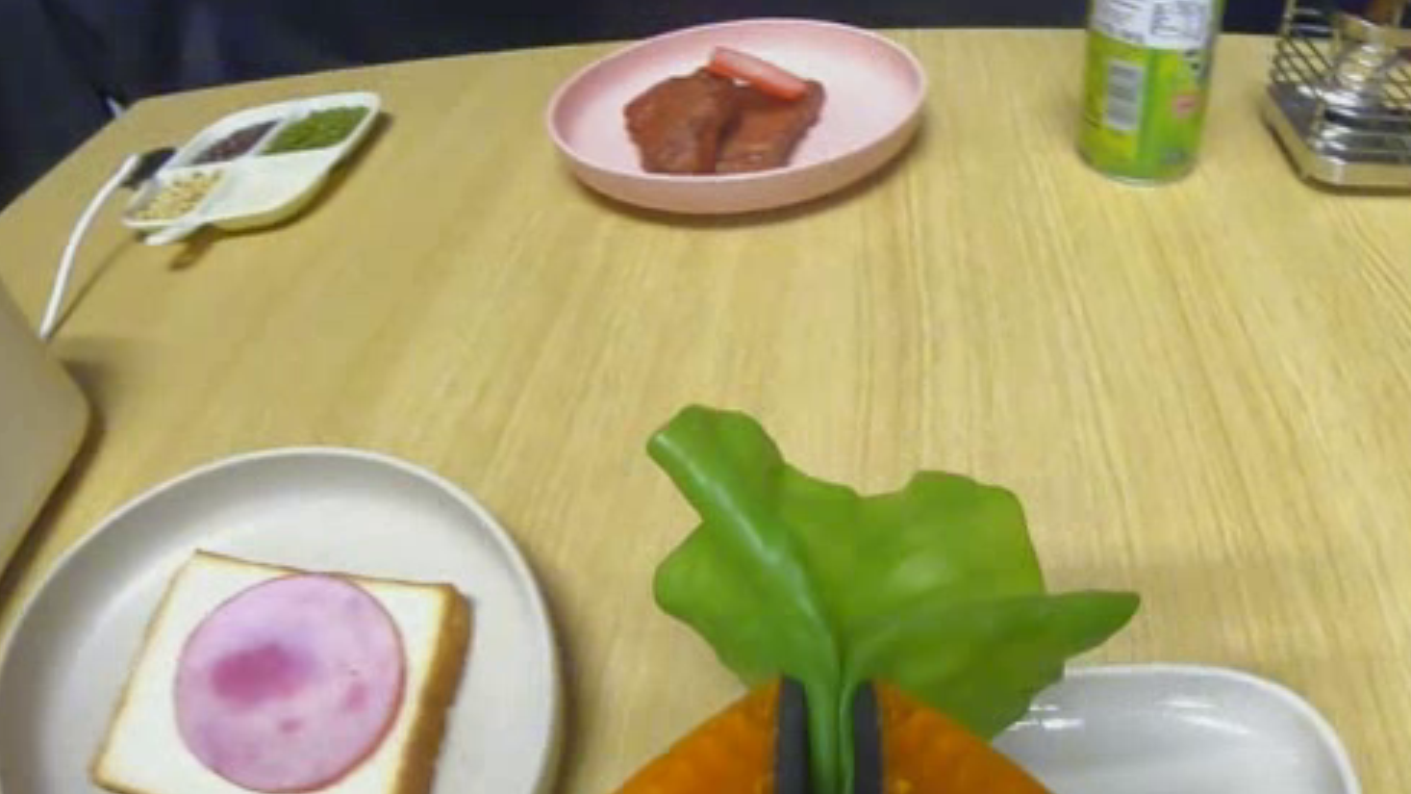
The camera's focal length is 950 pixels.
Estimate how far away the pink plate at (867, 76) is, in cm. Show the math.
True span ≈ 20.9 cm
Edges: (554, 143), (925, 90)
Span in pixels = √((925 - 554)² + (143 - 90)²) = 375 px
Depth = focal length · true span / span in pixels = 950 · 20.9 / 375 = 52.9 cm
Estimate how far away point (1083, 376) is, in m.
0.34
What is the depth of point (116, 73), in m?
0.86
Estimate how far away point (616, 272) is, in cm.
41.8
